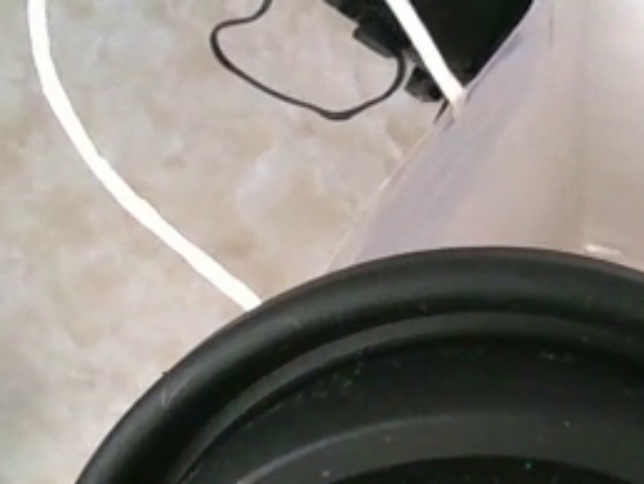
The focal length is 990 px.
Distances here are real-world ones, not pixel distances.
The straight-line distance between the spot at (83, 325) and the spot at (520, 265) is 49.9 centimetres.
From the lens, the spot at (547, 467) is about 7.3 centimetres away.
From the lens, the spot at (373, 123) is about 57.9 centimetres away.
A string stretched from the spot at (547, 467) to the spot at (373, 123) would measure 51.3 centimetres.
From where the picture was taken, the spot at (350, 128) is about 58.1 centimetres away.
By my estimate, the spot at (343, 21) is 61.5 centimetres from the camera.
Relative to the camera, the spot at (520, 265) sits at a depth of 8.5 centimetres.
The estimated depth of the spot at (83, 325) from the camera is 56.0 centimetres.
